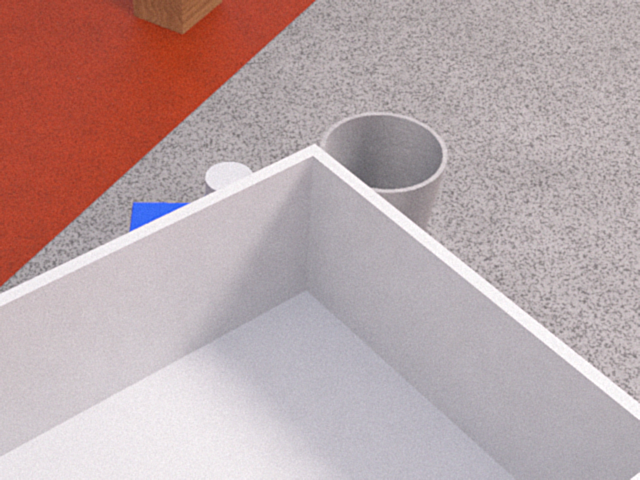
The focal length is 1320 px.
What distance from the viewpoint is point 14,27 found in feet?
7.28

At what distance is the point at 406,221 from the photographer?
0.77 metres

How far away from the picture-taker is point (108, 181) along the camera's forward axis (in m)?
1.94

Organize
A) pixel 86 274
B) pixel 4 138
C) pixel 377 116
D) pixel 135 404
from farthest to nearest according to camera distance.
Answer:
pixel 4 138, pixel 377 116, pixel 135 404, pixel 86 274

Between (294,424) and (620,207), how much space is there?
32.0cm

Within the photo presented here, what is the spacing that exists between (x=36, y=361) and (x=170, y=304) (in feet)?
0.30

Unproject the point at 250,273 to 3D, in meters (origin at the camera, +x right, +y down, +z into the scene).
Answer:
(-0.044, 0.021, 0.835)

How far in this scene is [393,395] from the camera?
82.3 cm

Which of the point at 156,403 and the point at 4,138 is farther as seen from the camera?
the point at 4,138

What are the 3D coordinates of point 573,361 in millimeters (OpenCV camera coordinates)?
(133, 64, 692)

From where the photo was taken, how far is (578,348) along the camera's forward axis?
86.3 cm

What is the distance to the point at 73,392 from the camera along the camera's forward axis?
78.6 centimetres

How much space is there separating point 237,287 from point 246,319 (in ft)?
0.11

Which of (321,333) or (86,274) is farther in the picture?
(321,333)

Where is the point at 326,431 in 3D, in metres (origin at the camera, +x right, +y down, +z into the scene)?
(0.004, 0.116, 0.799)

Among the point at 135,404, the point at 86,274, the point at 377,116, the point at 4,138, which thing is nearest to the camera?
the point at 86,274

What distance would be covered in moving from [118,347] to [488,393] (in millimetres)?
222

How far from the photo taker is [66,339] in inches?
29.69

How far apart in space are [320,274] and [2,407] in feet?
0.74

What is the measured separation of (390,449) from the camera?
0.79 m

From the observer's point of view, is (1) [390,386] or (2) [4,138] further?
(2) [4,138]

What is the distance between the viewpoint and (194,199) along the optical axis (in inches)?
37.62

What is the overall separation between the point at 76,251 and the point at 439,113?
1.032 feet
